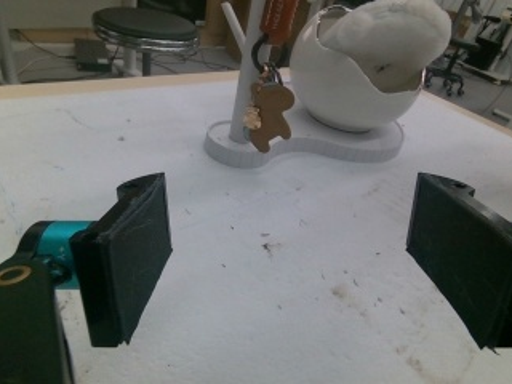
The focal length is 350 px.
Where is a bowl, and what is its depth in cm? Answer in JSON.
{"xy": [356, 76], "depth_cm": 30.1}
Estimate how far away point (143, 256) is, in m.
0.084
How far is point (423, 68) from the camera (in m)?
0.333
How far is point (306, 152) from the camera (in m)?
0.337
